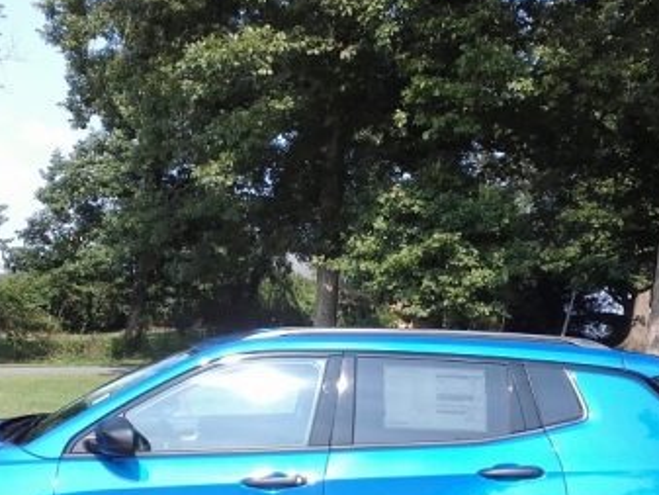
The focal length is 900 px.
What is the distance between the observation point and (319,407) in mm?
3916

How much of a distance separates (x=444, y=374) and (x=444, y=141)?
10942mm

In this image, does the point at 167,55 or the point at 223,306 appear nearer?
the point at 167,55

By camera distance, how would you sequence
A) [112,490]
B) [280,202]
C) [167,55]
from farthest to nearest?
1. [280,202]
2. [167,55]
3. [112,490]

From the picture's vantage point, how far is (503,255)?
13607 millimetres

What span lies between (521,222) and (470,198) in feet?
4.89

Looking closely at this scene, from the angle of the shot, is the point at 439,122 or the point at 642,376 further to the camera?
the point at 439,122

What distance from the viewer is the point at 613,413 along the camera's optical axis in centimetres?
395

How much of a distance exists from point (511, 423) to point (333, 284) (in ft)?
47.1

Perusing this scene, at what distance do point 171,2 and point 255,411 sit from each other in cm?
1352

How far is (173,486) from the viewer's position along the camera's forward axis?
366 centimetres

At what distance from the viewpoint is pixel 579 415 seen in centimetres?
394

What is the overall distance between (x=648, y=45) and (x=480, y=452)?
35.0 feet

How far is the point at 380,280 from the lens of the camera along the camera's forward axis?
13.9 metres

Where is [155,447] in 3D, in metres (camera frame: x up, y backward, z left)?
(-0.86, -3.81, 0.75)

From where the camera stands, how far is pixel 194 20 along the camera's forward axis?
16.5 meters

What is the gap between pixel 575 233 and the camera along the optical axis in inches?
976

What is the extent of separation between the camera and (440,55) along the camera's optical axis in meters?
14.1

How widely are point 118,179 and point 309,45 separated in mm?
22099

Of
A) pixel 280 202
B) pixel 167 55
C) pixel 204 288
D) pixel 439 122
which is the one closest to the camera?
pixel 439 122

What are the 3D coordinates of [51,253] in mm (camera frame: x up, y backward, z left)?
(-249, -36923, 11483)

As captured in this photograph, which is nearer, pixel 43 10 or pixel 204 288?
pixel 43 10

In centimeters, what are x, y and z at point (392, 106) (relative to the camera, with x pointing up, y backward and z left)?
(249, -1635, -110)
